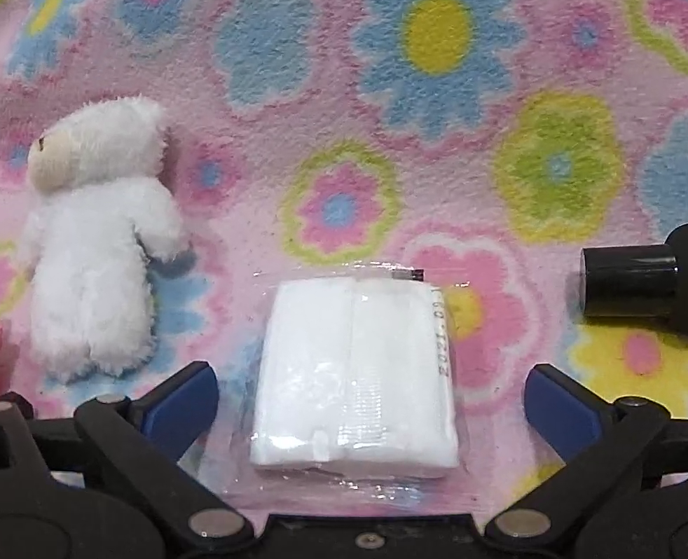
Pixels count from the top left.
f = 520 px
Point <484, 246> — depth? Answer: Around 18.6 centimeters.
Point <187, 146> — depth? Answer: Around 20.8 centimeters.
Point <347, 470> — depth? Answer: Around 12.0 centimeters.
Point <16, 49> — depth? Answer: Around 20.9 centimeters.
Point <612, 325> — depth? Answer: Around 16.1 centimeters.
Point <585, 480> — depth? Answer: Around 6.4 centimeters.
